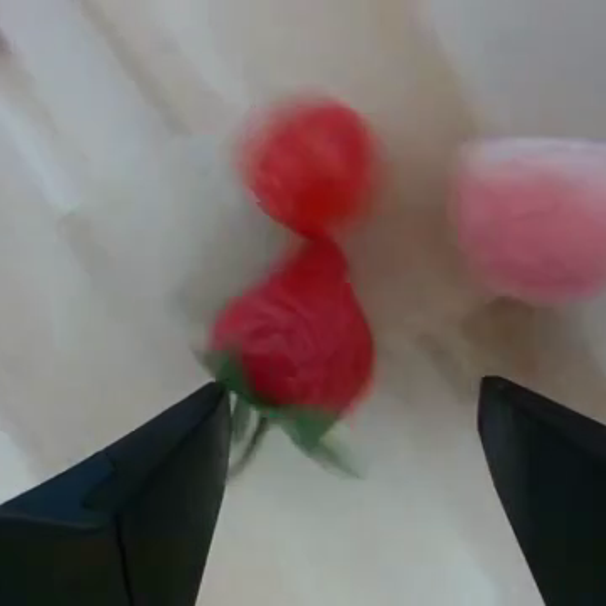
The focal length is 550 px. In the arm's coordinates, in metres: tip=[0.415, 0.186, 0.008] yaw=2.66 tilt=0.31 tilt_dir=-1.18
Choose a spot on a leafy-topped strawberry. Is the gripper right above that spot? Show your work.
Leafy-topped strawberry: pixel (290, 337)
Spot straight below the gripper: (352, 403)
Gap right in the image: about -0.009 m
Gap up in the image: about 0.015 m
Image right, in the arm's axes = (cos(yaw), sin(yaw)) = (cos(2.66), sin(2.66)) = (-0.886, 0.463)
Image up, in the arm's axes = (-sin(yaw), cos(yaw)) = (-0.463, -0.886)
Move = gap right * image right + gap up * image up = -0.009 * (-0.886, 0.463) + 0.015 * (-0.463, -0.886) = (0.001, -0.017) m
Goal = tip + move = (0.415, 0.186) + (0.001, -0.017) = (0.416, 0.169) m
Length of the move = sqrt(0.001^2 + (-0.017)^2) = 0.017 m
Lined up (within 0.02 m)? 0.017 < 0.02, so yes
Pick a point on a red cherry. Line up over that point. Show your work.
Red cherry: pixel (308, 142)
Spot straight below the gripper: (352, 403)
Gap right in the image: about -0.007 m
Gap up in the image: about 0.050 m
Image right, in the arm's axes = (cos(yaw), sin(yaw)) = (cos(2.66), sin(2.66)) = (-0.886, 0.463)
Image up, in the arm's axes = (-sin(yaw), cos(yaw)) = (-0.463, -0.886)
Move = gap right * image right + gap up * image up = -0.007 * (-0.886, 0.463) + 0.050 * (-0.463, -0.886) = (-0.017, -0.048) m
Goal = tip + move = (0.415, 0.186) + (-0.017, -0.048) = (0.398, 0.138) m
Length of the move = sqrt((-0.017)^2 + (-0.048)^2) = 0.051 m
Lined up already (within 0.02 m)? 0.051 >= 0.02, so no
